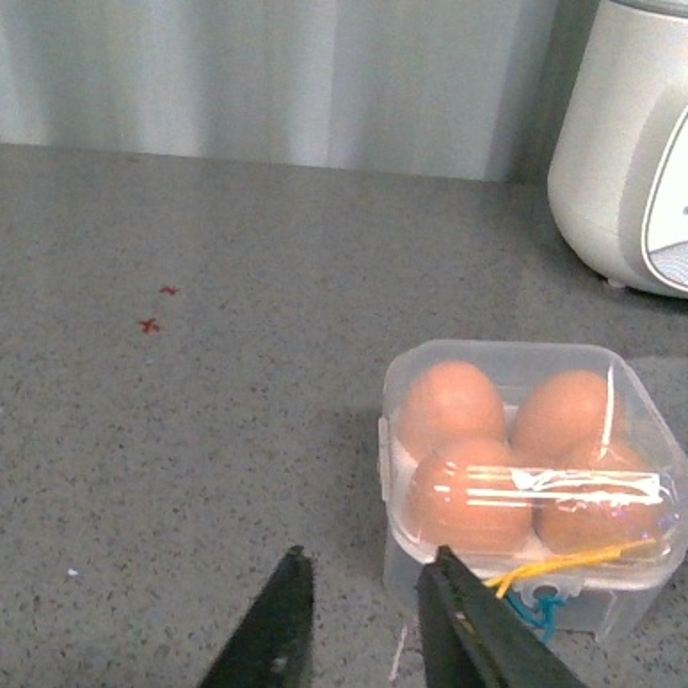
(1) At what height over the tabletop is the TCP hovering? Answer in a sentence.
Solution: I'd estimate 123 millimeters.
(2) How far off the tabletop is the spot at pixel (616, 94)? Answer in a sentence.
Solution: It's 123 millimeters up.
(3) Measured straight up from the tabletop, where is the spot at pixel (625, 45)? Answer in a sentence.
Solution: Its height is 149 millimeters.
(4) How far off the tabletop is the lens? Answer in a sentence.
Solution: It's 199 millimeters up.
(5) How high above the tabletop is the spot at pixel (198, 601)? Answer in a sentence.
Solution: It's 0 millimeters up.
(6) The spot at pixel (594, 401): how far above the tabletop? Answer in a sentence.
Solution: It's 59 millimeters up.
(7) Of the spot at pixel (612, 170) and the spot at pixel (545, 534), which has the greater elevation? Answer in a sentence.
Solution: It's the spot at pixel (612, 170).
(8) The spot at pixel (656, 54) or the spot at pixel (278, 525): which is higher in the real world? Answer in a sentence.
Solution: The spot at pixel (656, 54) is higher.
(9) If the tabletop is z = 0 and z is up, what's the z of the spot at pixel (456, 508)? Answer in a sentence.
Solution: Its height is 50 millimeters.
